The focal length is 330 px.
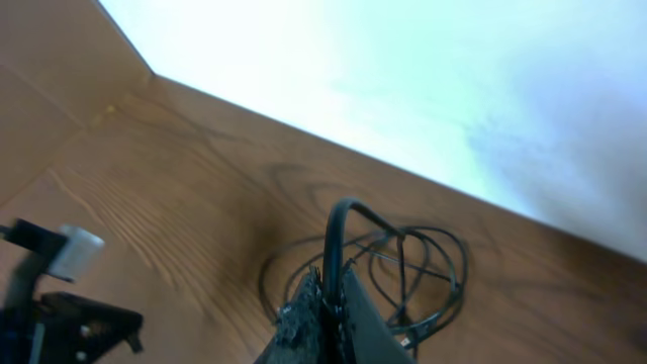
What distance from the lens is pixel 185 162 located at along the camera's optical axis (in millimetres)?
657

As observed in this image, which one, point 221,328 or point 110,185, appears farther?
point 110,185

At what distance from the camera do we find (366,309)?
7.1cm

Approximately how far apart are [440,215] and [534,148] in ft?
0.533

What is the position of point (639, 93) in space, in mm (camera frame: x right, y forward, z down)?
(253, 258, -69)

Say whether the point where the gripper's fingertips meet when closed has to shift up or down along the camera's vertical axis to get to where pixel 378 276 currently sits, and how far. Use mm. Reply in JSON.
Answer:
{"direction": "down", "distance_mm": 98}

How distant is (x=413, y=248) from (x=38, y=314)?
410mm

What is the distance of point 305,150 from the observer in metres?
0.605

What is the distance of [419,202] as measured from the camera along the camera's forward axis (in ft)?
1.636

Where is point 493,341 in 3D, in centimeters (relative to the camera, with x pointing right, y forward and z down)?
(20.4, 38.1, 18.9)

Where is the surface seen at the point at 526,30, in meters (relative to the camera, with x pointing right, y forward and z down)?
(0.170, 0.268, -0.123)

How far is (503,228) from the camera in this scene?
45.0 cm

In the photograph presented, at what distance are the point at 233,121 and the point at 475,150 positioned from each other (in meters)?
0.479

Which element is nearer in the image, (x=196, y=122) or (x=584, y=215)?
(x=584, y=215)

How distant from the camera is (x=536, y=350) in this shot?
36.8 centimetres

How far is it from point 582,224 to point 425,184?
0.202 metres

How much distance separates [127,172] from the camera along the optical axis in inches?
26.69

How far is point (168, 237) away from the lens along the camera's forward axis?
56.6cm

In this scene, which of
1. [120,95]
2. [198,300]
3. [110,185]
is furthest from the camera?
[120,95]

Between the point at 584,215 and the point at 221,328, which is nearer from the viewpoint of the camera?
the point at 584,215

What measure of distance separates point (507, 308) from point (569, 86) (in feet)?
0.867

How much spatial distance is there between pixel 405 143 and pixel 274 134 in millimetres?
272

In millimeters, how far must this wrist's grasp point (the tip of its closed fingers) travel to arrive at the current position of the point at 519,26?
288

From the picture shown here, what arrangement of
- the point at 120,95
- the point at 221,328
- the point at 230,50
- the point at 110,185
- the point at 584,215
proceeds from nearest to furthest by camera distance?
1. the point at 584,215
2. the point at 221,328
3. the point at 230,50
4. the point at 110,185
5. the point at 120,95

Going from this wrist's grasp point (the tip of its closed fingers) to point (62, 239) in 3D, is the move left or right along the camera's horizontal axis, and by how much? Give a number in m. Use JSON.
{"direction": "left", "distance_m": 0.220}

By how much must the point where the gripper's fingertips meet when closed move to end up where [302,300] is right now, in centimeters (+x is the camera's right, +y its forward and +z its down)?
(-0.4, -1.8, -0.7)

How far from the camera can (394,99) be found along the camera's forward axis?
42.2 cm
